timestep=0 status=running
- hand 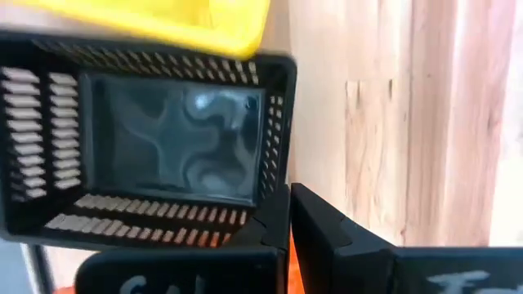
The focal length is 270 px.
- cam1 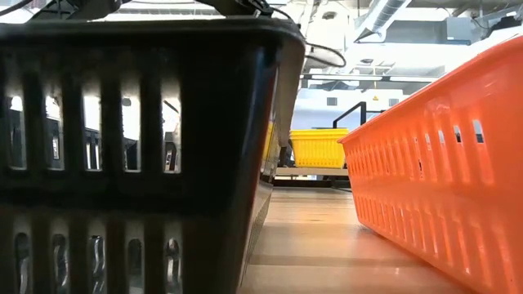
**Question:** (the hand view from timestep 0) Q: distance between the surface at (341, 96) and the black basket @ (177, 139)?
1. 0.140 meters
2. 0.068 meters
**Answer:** 1

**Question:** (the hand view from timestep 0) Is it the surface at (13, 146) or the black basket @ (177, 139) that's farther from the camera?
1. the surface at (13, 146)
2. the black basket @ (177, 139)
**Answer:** 2

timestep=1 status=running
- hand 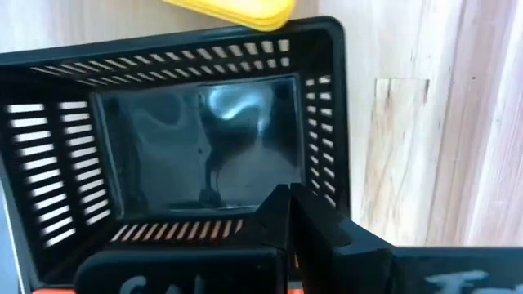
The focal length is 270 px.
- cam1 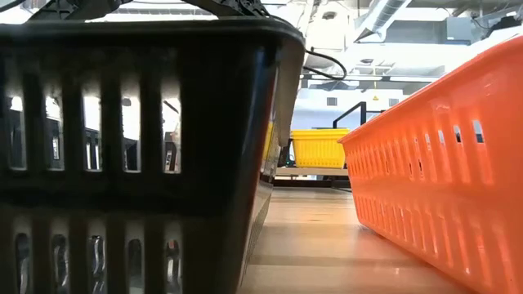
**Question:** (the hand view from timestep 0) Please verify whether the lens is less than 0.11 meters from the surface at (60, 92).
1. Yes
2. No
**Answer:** 2

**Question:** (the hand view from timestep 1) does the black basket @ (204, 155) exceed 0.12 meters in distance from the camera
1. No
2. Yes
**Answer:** 2

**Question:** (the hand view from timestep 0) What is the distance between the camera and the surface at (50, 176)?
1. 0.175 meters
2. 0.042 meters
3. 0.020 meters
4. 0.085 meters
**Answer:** 1

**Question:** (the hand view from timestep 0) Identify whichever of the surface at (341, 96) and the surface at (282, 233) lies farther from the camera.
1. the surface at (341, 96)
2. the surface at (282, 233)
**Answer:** 1

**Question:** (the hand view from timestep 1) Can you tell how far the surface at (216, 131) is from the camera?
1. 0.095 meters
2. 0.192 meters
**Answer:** 2

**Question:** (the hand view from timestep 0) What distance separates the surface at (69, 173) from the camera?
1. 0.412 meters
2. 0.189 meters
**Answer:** 2

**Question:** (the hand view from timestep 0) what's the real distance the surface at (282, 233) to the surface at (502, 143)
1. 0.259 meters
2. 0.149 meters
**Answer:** 1

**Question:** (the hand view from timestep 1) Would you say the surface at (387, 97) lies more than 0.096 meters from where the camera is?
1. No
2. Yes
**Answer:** 2

